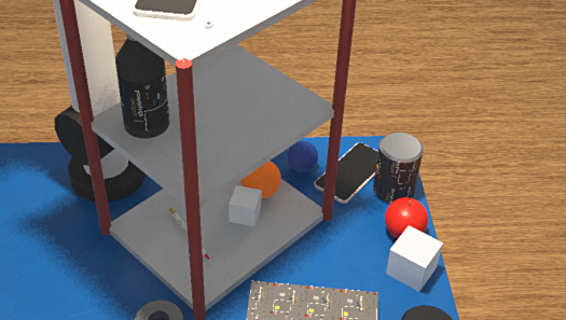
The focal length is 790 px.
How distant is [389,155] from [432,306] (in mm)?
263

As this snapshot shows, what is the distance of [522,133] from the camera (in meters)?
2.847

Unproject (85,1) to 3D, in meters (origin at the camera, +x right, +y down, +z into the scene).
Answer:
(-0.246, -0.197, 0.971)

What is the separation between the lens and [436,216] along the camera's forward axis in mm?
2542

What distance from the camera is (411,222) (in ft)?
4.215

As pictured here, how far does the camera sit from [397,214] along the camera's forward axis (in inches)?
50.86

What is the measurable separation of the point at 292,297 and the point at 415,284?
0.198 m

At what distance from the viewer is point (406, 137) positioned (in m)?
1.351

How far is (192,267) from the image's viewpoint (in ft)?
3.654

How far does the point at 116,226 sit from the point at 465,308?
1301 mm

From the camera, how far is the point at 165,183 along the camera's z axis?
1063mm

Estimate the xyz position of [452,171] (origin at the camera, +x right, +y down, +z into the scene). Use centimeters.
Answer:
(57.6, 4.0, 269.1)

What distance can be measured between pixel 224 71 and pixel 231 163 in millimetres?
209

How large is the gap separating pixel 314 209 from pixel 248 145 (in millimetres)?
275

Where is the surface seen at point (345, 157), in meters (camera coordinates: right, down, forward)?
(0.116, -0.004, 1.457)

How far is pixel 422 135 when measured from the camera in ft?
9.254

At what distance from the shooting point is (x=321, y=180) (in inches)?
55.63
